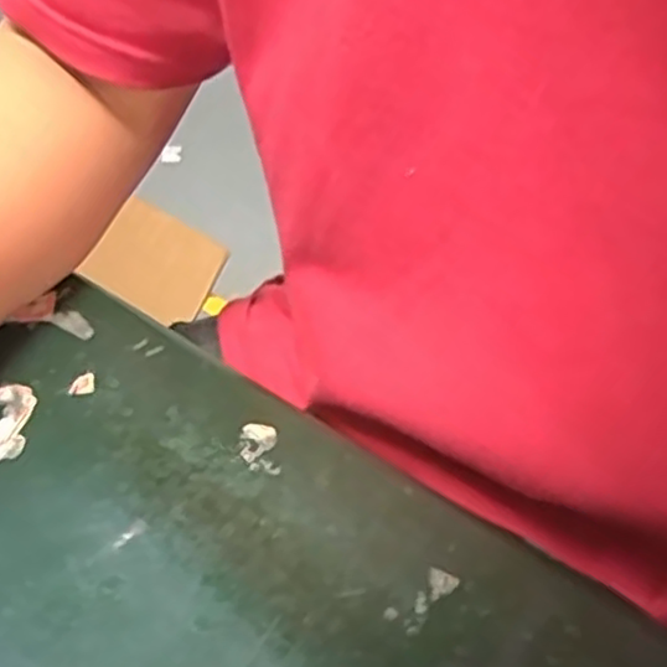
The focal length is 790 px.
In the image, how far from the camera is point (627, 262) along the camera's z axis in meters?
0.26

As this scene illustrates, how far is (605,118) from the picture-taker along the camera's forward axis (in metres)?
0.25

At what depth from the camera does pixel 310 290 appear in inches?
13.78

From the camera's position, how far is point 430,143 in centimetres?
28.0

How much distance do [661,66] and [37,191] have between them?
22.2 centimetres

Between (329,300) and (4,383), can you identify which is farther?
(329,300)

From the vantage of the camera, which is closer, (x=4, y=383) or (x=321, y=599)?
(x=321, y=599)

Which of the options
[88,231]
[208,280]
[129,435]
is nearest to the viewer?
[129,435]

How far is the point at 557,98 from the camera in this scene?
25.3 centimetres

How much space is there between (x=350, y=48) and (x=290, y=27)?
0.099 feet

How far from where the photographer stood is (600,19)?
23.5 centimetres

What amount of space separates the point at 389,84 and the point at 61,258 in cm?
15.3

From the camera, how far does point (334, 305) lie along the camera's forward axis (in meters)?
0.34

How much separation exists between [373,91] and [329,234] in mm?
63

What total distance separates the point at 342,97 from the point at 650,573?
0.681 feet

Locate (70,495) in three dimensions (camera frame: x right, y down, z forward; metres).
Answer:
(-0.094, 0.058, 0.267)

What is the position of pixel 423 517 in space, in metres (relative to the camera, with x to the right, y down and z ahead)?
(0.031, 0.066, 0.277)

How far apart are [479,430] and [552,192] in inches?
3.62

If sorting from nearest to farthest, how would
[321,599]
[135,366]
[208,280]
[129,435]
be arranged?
[321,599]
[129,435]
[135,366]
[208,280]

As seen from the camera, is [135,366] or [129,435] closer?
[129,435]

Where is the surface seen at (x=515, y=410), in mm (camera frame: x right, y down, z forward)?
(64, 30, 295)

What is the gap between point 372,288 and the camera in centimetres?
32.6

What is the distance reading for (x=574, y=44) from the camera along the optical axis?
243 mm
